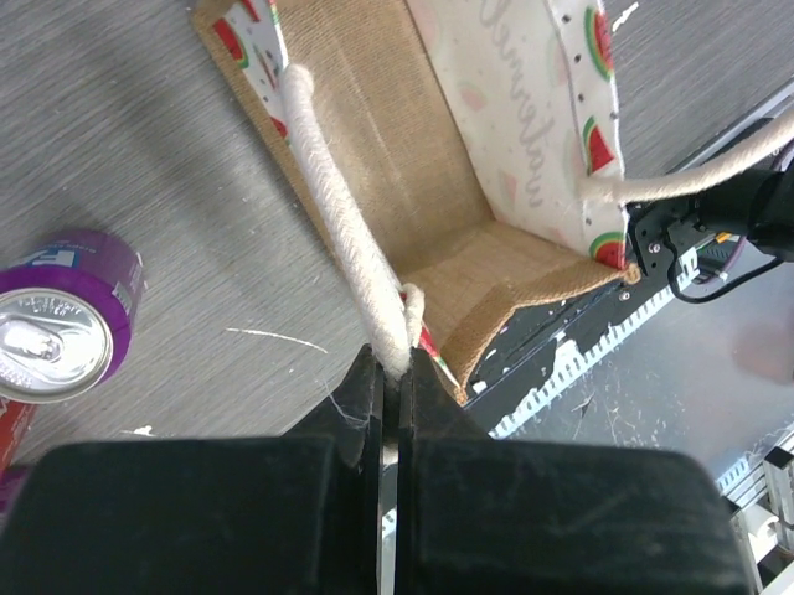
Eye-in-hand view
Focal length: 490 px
Am I to the right of the canvas bag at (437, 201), meaning I should slide left? -> no
how much to nudge the hand left or right for the purple can at (70, 298)
(in metres) Count right as positive. -> -0.138
How far must the end effector move forward until its tips are level with the purple can at (70, 298), in metres? -> 0.049
What is the remaining forward travel for the fingers to reach the canvas bag, in metres? -> 0.209
